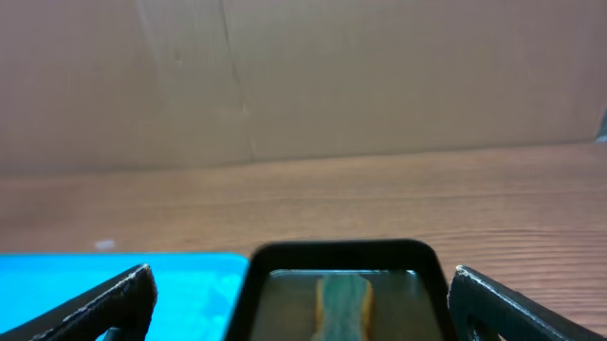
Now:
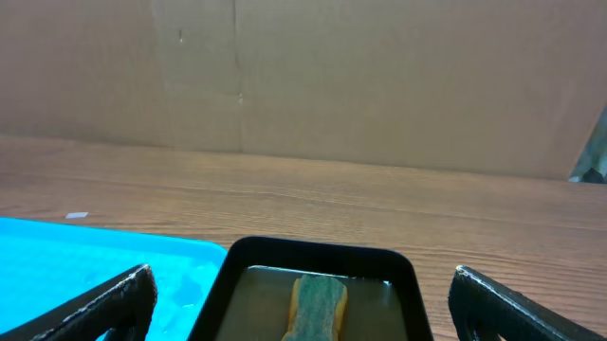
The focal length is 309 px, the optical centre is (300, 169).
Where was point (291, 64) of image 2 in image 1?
[289, 68]
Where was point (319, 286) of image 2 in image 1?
[342, 285]
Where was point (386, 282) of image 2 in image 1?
[410, 272]
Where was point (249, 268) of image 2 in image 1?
[272, 274]
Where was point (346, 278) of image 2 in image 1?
[370, 272]
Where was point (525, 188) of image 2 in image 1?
[548, 155]
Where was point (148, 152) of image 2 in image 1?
[164, 174]
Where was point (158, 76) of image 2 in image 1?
[163, 99]
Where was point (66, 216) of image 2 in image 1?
[95, 246]
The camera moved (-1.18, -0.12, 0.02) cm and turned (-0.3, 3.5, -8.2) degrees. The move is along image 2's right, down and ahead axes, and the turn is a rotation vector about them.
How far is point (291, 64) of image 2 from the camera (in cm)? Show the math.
Same point in image 1: (289, 68)
Lens distortion: small
Corrected for the turn = (289, 68) rotated by (0.3, -3.5, 8.2) degrees = (285, 64)
Shift in x = 285 - 291 = -6 px, too small to triangulate
Depth ~ 56.2 cm
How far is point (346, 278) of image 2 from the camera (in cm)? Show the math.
Same point in image 1: (370, 272)
Lens distortion: small
Corrected for the turn = (370, 272) rotated by (0.3, -3.5, 8.2) degrees = (335, 277)
Shift in x = 335 - 346 = -11 px
Pixels from centre = 335 - 300 = 35 px
Depth = (focal length * move right - pixels from centre * move ahead) / shift = (309 * (-1.18) - 35 * 0.02) / (-11) = (-364.62 - 0.7) / (-11) = -365.32 / (-11) = 33.2 cm
